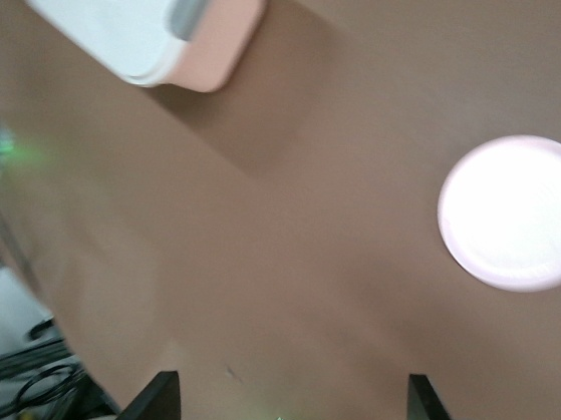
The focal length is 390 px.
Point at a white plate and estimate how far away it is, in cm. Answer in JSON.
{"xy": [525, 211], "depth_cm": 48.1}
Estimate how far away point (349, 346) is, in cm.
58.7
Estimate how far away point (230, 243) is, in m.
0.66
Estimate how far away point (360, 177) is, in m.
0.56
